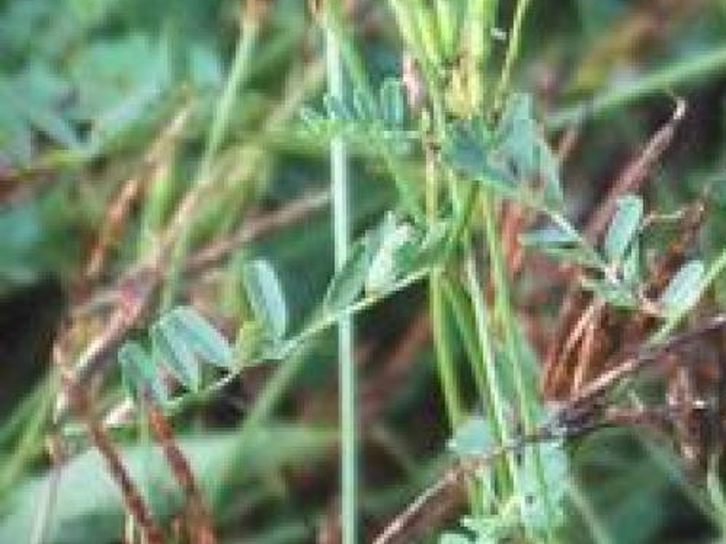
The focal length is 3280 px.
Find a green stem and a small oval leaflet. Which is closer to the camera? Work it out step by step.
Green stem: at (213, 149), depth ≈ 47.1 cm
Small oval leaflet: at (265, 298), depth ≈ 39.3 cm
Depths: 39.3 < 47.1
Closer: small oval leaflet
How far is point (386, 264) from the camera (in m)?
0.385
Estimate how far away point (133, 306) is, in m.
0.448
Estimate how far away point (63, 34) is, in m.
0.533
